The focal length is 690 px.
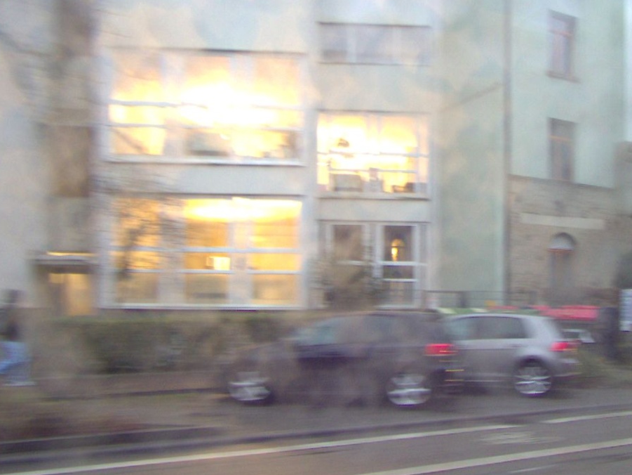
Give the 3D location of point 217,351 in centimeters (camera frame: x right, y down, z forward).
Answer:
(-220, 247, 1554)

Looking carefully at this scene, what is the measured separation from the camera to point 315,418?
917cm

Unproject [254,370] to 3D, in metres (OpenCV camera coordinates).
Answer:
(-0.97, 2.05, 11.01)

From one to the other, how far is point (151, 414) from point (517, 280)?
1476 cm

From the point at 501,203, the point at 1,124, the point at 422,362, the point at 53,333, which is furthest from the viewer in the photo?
the point at 501,203

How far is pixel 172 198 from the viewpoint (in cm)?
1882

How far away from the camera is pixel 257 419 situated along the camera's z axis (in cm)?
912

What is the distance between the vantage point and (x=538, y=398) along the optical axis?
1107 cm

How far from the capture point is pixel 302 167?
61.6 ft

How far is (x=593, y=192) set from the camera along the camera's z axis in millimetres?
23286

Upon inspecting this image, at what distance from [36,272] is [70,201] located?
6.98 feet

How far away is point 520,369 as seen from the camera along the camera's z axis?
11664mm

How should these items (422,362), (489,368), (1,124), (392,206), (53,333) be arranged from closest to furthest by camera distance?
(422,362) < (489,368) < (53,333) < (1,124) < (392,206)

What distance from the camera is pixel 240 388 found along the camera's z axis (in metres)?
11.1

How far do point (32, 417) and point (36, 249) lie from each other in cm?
1180

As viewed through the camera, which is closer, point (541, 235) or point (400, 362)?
point (400, 362)

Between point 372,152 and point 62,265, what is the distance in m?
10.8

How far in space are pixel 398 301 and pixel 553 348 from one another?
1250 centimetres

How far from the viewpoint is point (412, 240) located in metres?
24.2

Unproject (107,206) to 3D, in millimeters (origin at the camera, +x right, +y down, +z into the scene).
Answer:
(-4499, -630, 15516)

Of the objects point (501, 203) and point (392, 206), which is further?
point (392, 206)

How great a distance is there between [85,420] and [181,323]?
24.6 feet

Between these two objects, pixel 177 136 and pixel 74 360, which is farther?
pixel 177 136
